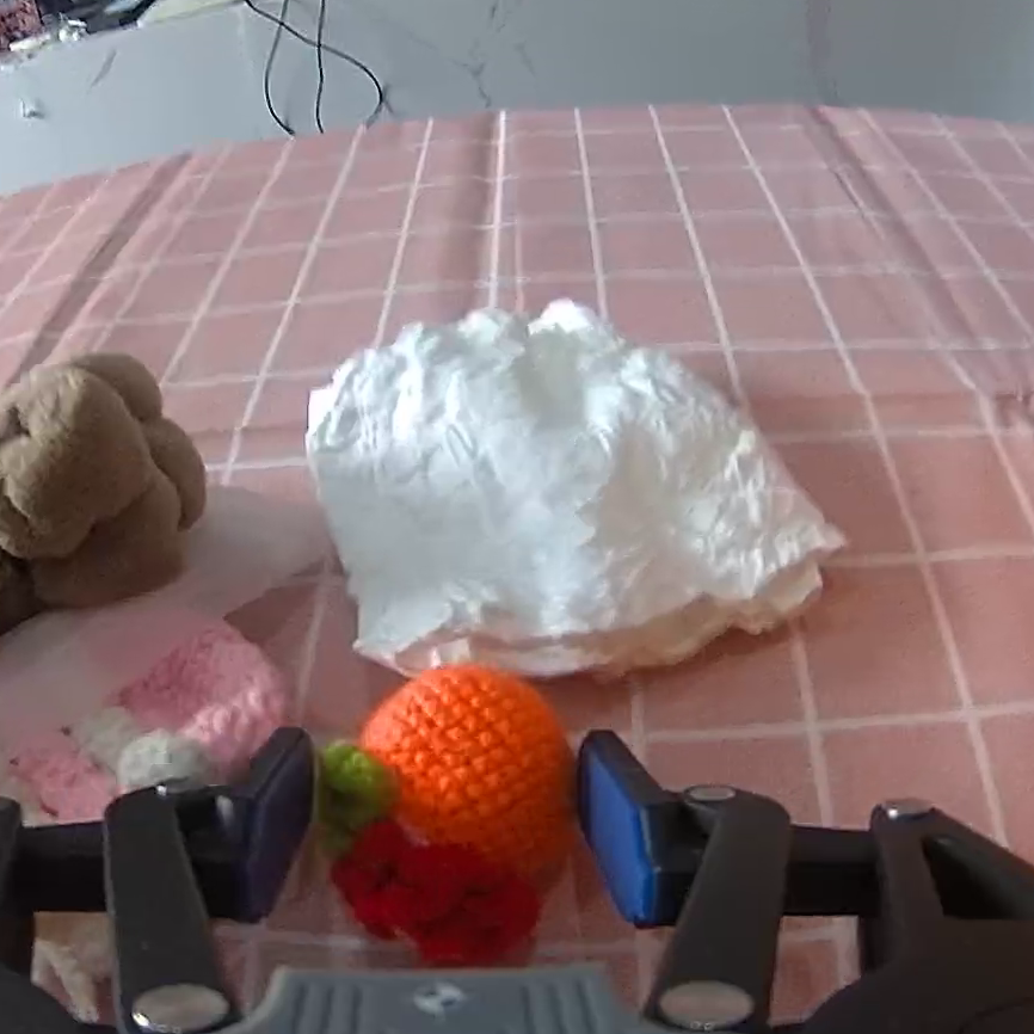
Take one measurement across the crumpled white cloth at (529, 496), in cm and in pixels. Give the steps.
Actual size ≈ 10.8 cm
Edges: (331, 539), (770, 446)
Size in the image = √((770 − 331)² + (539 − 446)²) = 449 px
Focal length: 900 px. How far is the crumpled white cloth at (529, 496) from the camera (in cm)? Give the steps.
Depth = focal length × actual size / size in the image = 900 × 10.8 / 449 = 21.6 cm
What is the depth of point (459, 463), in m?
0.209
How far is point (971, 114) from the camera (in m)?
1.174
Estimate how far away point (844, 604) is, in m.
0.198
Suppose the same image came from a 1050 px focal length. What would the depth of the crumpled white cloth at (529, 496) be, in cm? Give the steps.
Depth = focal length × actual size / size in the image = 1050 × 10.8 / 449 = 25.3 cm
